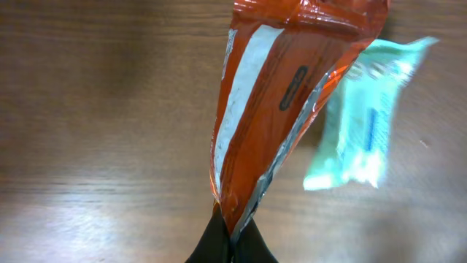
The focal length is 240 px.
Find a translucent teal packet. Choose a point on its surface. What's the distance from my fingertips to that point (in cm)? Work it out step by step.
Where the fingertips would meet: pixel (231, 216), depth ≈ 9.5 cm
Translucent teal packet: pixel (349, 159), depth ≈ 18.1 cm
Ahead = object depth - fingertip depth = 18.1 - 9.5 = 8.6 cm
Right of the fingertips ≈ 8.9 cm
Down from the fingertips ≈ -1.3 cm
Total distance = √(ahead² + right² + down²) = √(8.6² + 8.9² + (-1.3)²) = 12.4 cm
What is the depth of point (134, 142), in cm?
24.2
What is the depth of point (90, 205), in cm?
26.4
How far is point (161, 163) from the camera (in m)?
0.245
